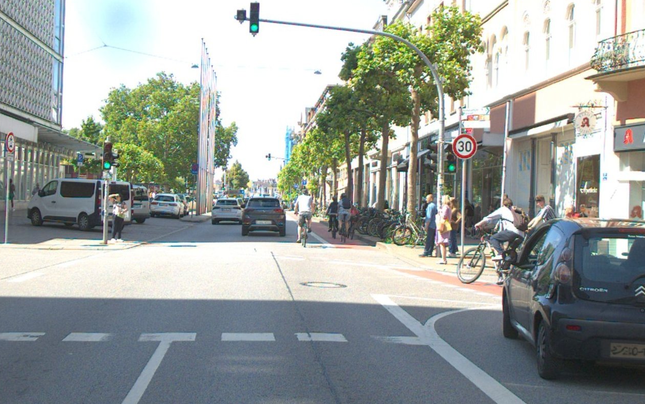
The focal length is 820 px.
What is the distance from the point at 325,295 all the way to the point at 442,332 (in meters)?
3.26

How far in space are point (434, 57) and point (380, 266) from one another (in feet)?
29.4

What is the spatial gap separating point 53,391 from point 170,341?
2.29 meters

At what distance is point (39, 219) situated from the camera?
33191 mm

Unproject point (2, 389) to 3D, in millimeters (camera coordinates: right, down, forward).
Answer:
(-2621, 1466, 6617)

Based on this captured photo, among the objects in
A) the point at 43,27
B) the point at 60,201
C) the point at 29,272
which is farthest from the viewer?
the point at 43,27

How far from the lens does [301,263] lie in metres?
19.0

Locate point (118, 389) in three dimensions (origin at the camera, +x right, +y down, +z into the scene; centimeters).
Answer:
(-170, 149, 678)

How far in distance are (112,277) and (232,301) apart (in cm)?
392

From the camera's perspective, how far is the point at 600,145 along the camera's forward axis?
25602mm

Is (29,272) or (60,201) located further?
(60,201)

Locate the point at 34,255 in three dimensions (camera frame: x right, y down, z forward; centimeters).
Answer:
(-720, 128, 2024)

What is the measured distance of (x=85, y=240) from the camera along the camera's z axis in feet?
88.7

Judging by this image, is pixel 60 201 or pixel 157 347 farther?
pixel 60 201

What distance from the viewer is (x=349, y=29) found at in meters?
23.8

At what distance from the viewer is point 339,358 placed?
26.6ft

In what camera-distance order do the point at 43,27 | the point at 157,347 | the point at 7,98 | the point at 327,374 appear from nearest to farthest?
the point at 327,374, the point at 157,347, the point at 7,98, the point at 43,27

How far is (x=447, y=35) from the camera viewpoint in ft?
91.3

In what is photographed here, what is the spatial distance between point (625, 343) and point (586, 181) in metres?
20.3

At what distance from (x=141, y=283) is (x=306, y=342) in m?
6.20

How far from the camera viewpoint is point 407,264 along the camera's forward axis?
68.4 feet

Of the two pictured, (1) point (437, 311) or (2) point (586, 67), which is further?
(2) point (586, 67)

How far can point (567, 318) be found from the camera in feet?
24.3
